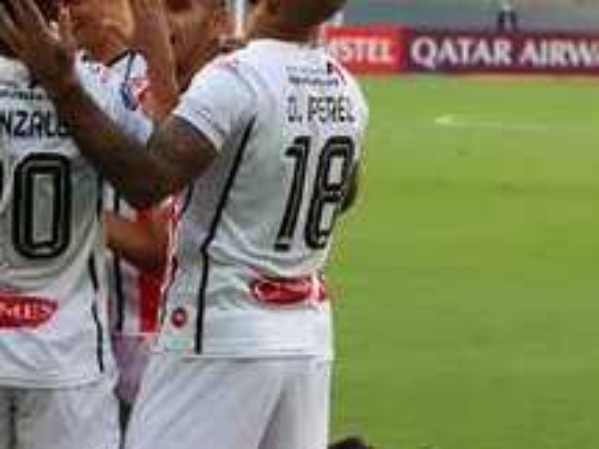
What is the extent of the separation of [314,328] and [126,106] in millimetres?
867

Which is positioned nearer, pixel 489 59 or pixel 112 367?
pixel 112 367

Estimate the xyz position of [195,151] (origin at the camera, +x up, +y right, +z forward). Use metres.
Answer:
(0.20, -0.28, 8.96)

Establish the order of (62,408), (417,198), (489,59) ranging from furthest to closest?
1. (489,59)
2. (417,198)
3. (62,408)

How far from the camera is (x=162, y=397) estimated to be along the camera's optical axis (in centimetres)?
924

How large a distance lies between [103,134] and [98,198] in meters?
0.42

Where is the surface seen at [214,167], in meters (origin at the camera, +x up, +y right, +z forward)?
(0.16, -0.23, 9.23)

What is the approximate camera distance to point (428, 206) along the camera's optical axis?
85.8 feet

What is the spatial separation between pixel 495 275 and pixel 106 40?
10.5 meters

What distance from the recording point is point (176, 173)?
29.2 ft

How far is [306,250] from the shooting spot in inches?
368

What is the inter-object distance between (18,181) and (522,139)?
2783 centimetres

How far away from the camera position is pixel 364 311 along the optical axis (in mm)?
17919

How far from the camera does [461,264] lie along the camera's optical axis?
2098 centimetres

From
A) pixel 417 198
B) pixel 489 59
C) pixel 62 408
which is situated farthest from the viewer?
pixel 489 59

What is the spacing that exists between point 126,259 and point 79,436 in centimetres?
100

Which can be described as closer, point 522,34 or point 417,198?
point 417,198

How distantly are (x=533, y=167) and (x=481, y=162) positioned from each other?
2.64 feet

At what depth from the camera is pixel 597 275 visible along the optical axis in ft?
66.8

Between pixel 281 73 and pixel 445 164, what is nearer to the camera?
pixel 281 73

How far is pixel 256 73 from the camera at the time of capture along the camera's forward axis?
912 cm

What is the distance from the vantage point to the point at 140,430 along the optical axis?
30.5 ft

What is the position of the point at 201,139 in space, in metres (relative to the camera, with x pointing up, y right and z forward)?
(0.23, -0.26, 8.98)
